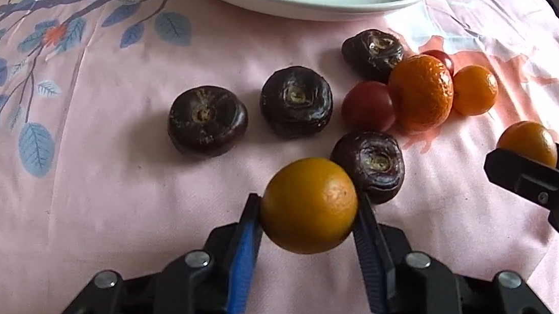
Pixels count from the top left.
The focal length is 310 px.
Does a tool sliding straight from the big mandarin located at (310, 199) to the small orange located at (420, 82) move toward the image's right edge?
Yes
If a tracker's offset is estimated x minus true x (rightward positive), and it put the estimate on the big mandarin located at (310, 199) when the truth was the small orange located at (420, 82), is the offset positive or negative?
Negative
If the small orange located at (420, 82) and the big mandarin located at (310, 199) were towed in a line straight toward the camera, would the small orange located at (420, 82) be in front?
No
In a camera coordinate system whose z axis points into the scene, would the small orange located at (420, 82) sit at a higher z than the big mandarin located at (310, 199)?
Yes
